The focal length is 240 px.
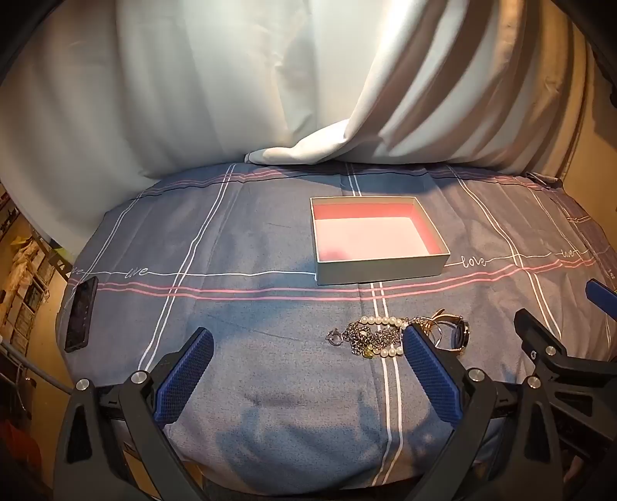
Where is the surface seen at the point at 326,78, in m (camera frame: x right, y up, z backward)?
(0.035, 0.353, -0.364)

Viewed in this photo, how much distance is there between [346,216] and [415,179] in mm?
239

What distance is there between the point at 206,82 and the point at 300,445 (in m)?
0.598

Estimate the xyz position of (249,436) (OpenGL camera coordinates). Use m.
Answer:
(-0.061, -0.183, -0.190)

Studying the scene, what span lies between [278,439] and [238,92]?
1.907 ft

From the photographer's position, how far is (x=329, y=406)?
214mm

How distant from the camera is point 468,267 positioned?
1.096 ft

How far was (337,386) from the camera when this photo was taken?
0.229 m

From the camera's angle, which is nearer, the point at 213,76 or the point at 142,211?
the point at 213,76

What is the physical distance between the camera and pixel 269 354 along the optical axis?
259 millimetres

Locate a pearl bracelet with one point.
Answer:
(382, 321)

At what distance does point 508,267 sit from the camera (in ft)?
1.046

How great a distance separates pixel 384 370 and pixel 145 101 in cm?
64.8

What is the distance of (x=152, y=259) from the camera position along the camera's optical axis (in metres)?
0.381

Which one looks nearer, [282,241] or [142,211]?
[282,241]

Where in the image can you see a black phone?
(81,314)

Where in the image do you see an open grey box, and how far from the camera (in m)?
(380, 266), 0.309 m

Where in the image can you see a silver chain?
(361, 335)

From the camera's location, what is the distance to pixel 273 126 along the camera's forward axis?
0.500m

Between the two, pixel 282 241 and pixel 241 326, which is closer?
pixel 241 326

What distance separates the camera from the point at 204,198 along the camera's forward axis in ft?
1.655
